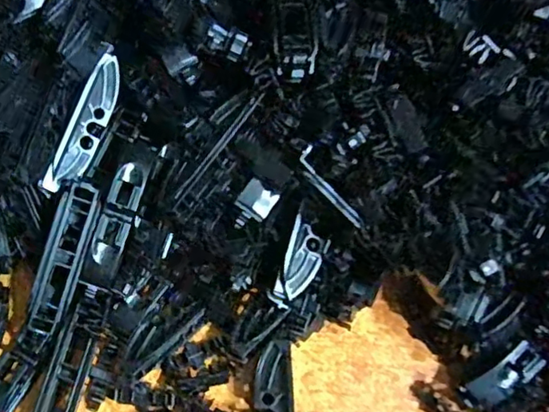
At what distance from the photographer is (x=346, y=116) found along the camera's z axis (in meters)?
0.277

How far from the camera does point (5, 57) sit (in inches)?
11.28

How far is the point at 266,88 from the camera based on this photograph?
28.0 centimetres

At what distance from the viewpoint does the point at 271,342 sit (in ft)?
0.935

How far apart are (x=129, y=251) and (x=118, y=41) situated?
0.106 m

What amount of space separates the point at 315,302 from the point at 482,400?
0.289ft

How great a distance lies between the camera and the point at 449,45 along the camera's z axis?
27.8cm

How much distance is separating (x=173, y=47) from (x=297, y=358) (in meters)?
0.170

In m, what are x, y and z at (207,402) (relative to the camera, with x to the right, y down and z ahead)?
(-0.034, 0.097, 0.276)

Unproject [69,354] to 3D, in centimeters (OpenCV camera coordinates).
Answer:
(-10.2, 7.4, 26.5)

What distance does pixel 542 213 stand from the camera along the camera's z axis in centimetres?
28.1

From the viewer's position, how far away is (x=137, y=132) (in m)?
0.294

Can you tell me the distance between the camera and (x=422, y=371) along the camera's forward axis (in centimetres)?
30.8

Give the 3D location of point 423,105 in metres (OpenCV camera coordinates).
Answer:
(0.060, -0.042, 0.276)

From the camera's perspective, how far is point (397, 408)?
29.8cm
